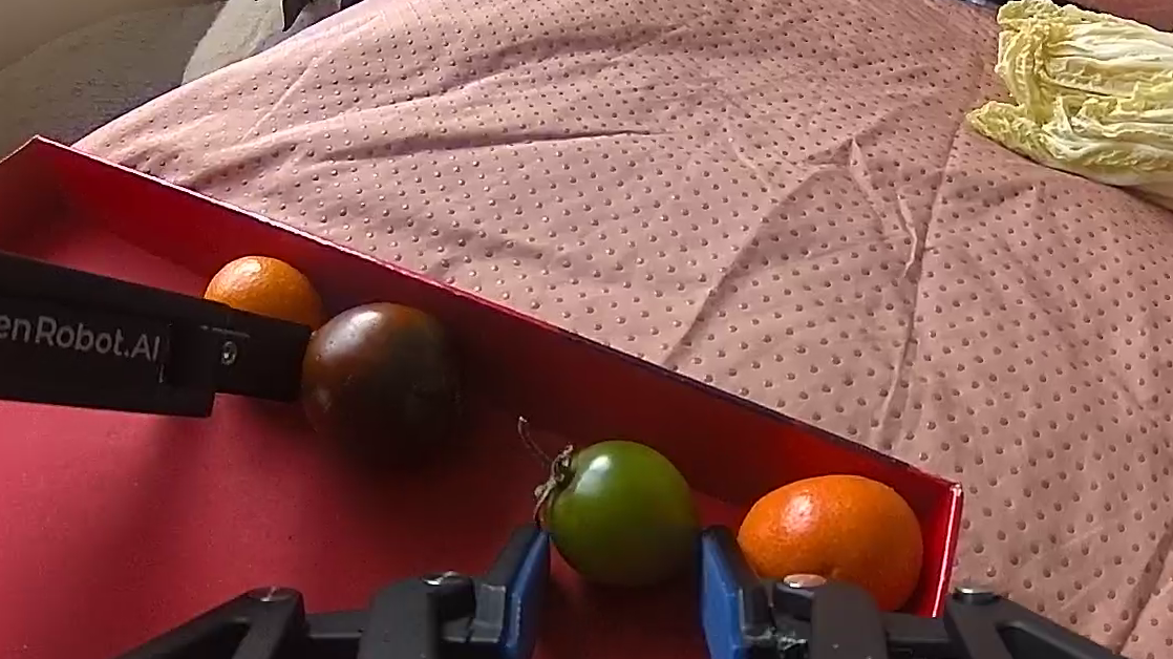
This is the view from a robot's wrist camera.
| farther target (the green tomato, the dark brown fruit) | The dark brown fruit |
| range the dark brown fruit located at (383, 387) to the small orange located at (849, 529) | 4 in |
| camera range to the small orange located at (849, 529) | 6 in |
